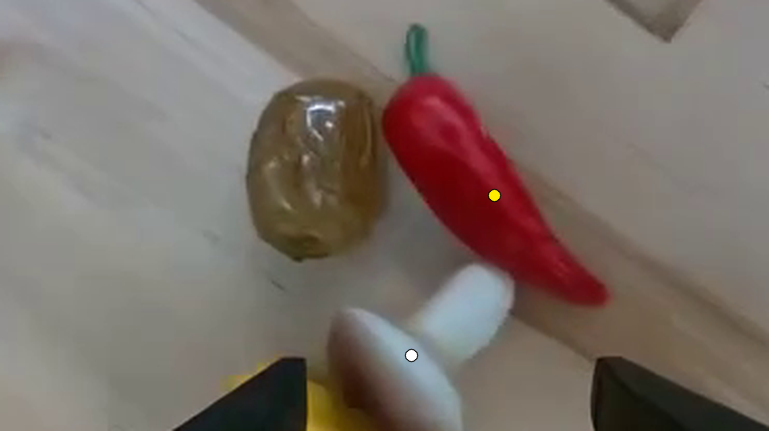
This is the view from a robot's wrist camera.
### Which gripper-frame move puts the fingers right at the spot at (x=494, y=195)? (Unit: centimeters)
0.6 cm to the right / 2.8 cm up / 1.9 cm forward.

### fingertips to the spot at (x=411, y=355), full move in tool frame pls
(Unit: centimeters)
0.9 cm to the left / 0.4 cm up / 0.4 cm forward.

